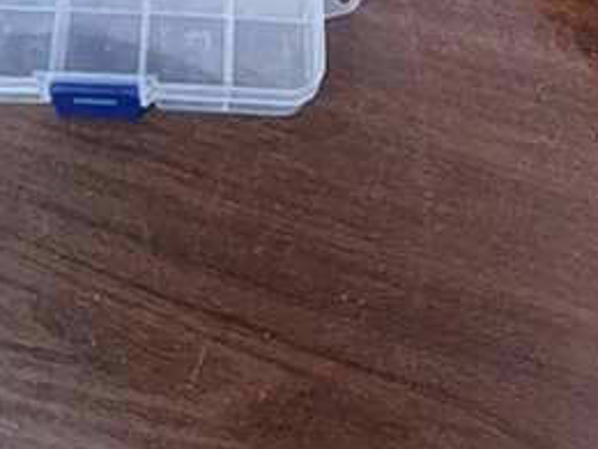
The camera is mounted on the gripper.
Q: Quick one: depth of the organizer box at (106, 1)? Give it in millimetres.
A: About 209 mm.
Q: i need the depth for the point at (274, 321)
Give it in millimetres.
A: About 221 mm.
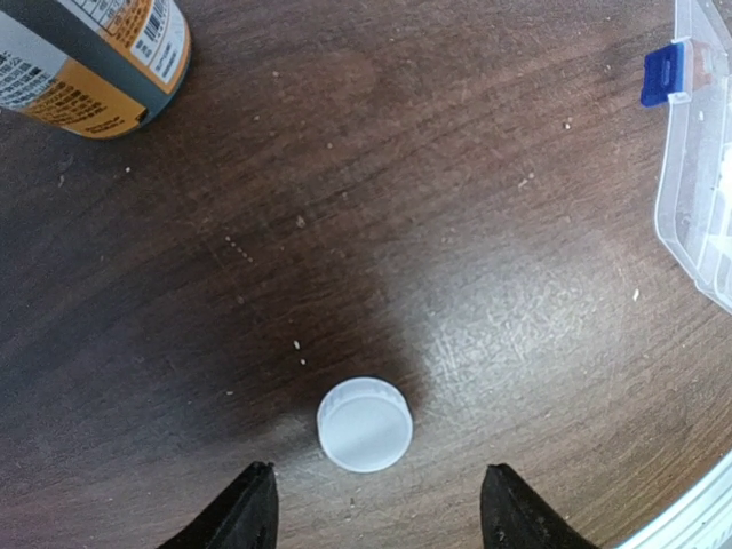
Q: Quick one: depth of the barcode at (152, 33)? Give it in millimetres.
A: About 70 mm.
Q: i need the depth for the point at (666, 244)
Give it in millimetres.
A: About 133 mm.
